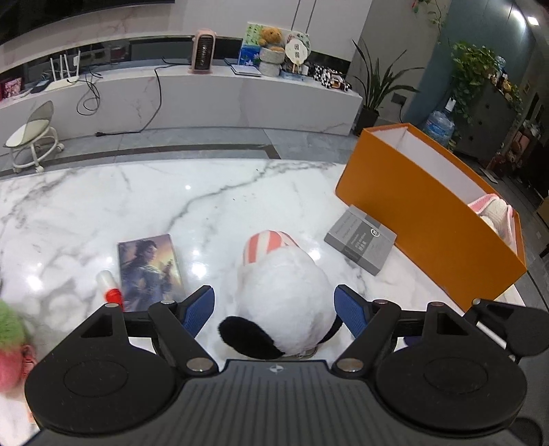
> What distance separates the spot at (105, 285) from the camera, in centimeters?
19.5 cm
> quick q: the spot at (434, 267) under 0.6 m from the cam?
Yes
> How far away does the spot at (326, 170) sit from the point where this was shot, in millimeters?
446 mm
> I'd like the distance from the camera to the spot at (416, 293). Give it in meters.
0.296 m
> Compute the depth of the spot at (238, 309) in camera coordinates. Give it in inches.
7.2 in
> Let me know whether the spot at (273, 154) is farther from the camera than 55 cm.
Yes
